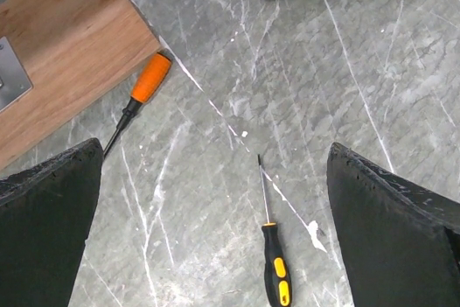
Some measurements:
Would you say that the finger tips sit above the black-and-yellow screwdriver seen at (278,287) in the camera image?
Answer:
Yes.
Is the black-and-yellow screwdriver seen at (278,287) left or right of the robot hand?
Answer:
Should be right.
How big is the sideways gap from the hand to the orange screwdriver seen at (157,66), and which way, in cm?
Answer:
Best guess: 8.4 centimetres to the left.
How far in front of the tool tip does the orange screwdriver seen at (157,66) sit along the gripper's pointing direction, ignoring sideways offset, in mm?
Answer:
Approximately 244 millimetres.
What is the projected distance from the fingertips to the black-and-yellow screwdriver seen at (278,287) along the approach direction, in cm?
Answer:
That'd be 1.2 centimetres.
